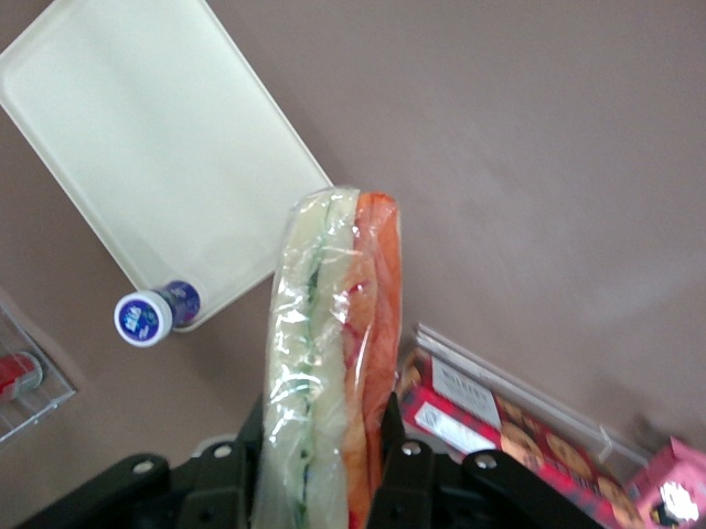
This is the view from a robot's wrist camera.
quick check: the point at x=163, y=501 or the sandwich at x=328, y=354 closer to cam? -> the point at x=163, y=501
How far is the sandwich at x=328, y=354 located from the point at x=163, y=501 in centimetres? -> 7.0 cm
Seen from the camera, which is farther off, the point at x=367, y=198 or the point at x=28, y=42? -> the point at x=28, y=42
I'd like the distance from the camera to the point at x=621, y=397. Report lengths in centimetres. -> 46.0 cm
